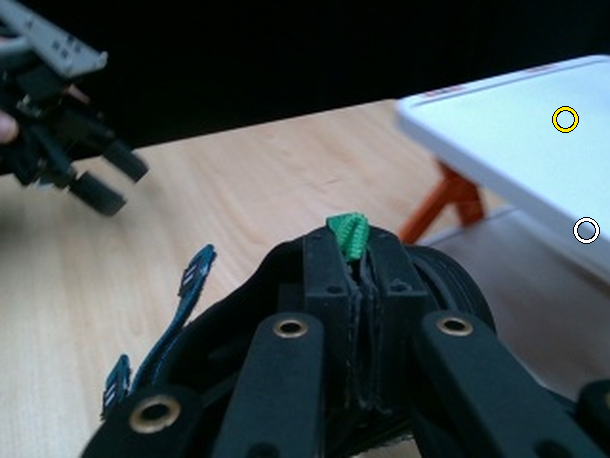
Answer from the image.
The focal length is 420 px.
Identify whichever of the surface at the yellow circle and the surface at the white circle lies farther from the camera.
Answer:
the surface at the yellow circle
